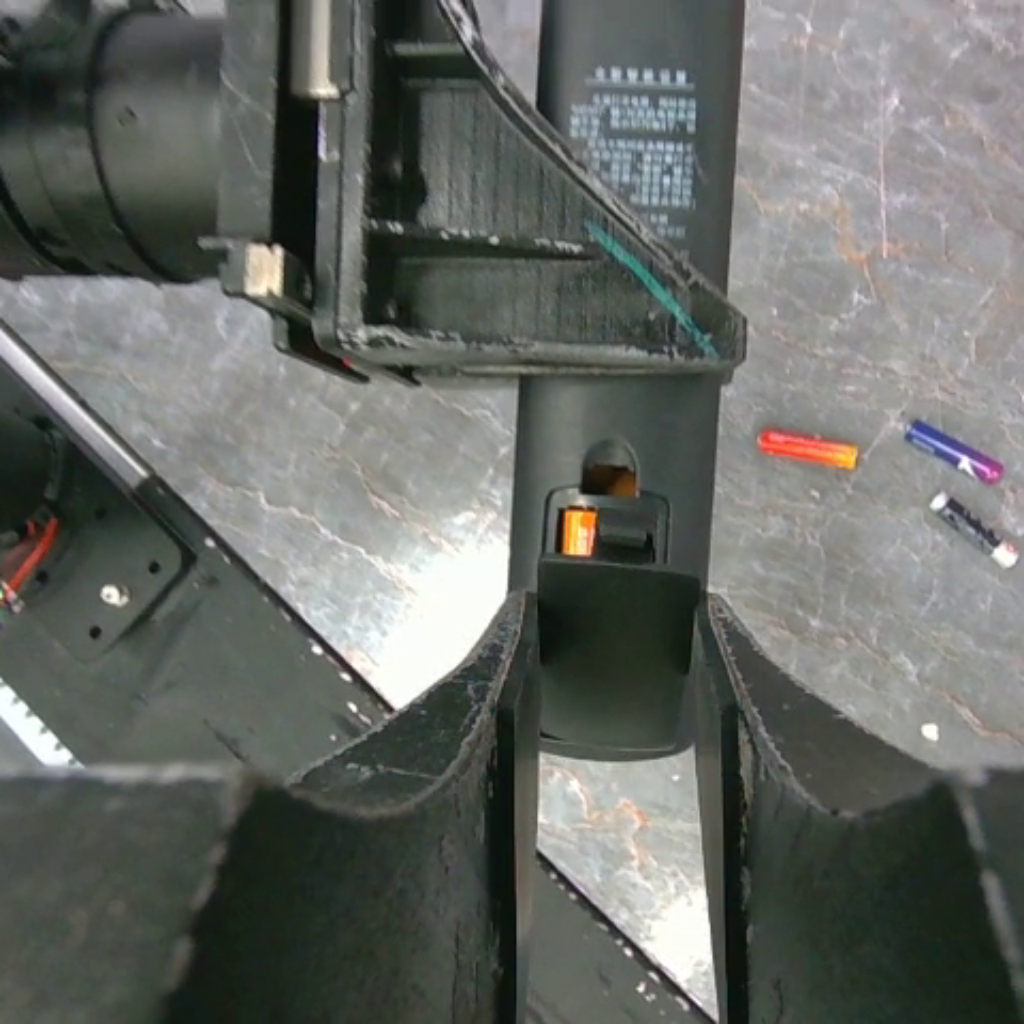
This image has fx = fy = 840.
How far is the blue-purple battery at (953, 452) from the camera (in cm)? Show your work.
True size ≈ 4.3 cm
Edge pixels: (910, 429), (1000, 477)
Size in the image = √((1000 - 910)² + (477 - 429)²) = 102 px
Distance from the camera = focal length × true size / size in the image = 840 × 4.3 / 102 = 35.4 cm
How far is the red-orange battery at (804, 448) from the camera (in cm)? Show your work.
True size ≈ 4.4 cm
Edge pixels: (758, 440), (858, 458)
Size in the image = √((858 - 758)² + (458 - 440)²) = 102 px
Distance from the camera = focal length × true size / size in the image = 840 × 4.4 / 102 = 36.2 cm
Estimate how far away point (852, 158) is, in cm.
39.6
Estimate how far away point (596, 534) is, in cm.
17.6
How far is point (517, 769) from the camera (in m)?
0.090
